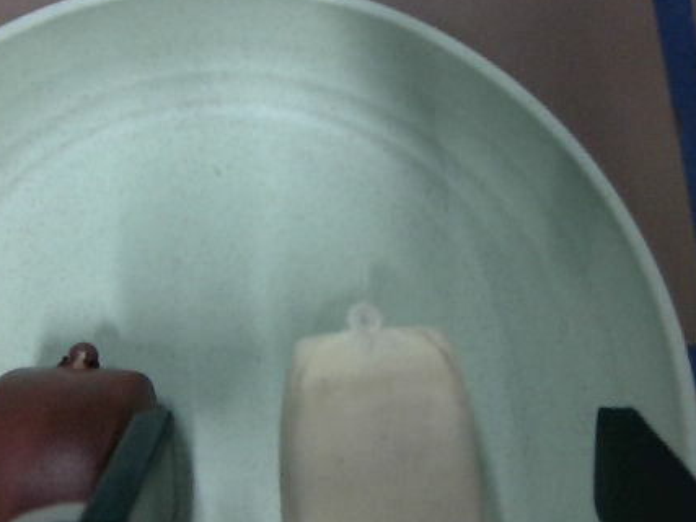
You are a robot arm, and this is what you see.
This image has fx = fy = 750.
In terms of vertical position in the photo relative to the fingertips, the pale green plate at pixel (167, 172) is further up.
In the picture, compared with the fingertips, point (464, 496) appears lower.
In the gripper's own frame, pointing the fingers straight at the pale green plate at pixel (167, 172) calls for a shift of 50 millimetres to the left and 52 millimetres up.
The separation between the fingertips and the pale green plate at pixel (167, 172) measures 78 millimetres.
